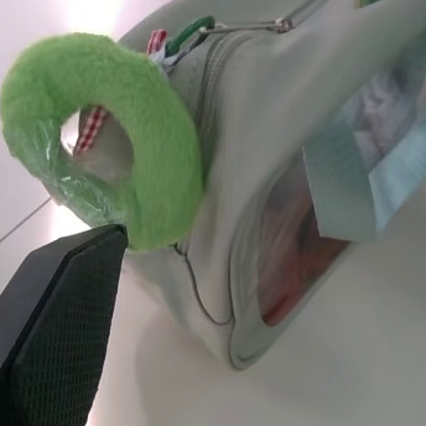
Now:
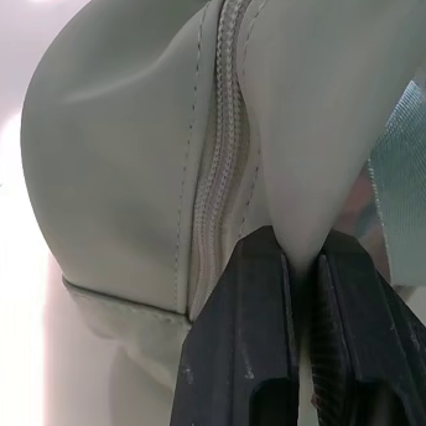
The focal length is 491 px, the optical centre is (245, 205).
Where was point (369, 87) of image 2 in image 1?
[239, 126]
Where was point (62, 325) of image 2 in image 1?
hidden
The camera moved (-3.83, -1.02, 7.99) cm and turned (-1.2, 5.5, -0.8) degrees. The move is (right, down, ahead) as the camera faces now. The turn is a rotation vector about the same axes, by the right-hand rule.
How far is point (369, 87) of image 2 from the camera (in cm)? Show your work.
Match in image 1: (239, 126)
Lens distortion: small
Without the rotation = (239, 126) rotated by (1.2, -5.5, 0.8) degrees = (193, 115)
Shift in x = 193 − 369 = -176 px
Pixels from centre = 193 − 245 = -52 px
Depth = (focal length × move right − pixels from centre × move ahead) / shift = (491 × (-3.83) − (-52) × 7.99) / (-176) = (-1880.53 − (-415.48)) / (-176) = -1465.05 / (-176) = 8.3 cm
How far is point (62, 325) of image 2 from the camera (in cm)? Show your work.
Match in image 1: hidden, so can't triangulate
Depth ≈ 21.8 cm
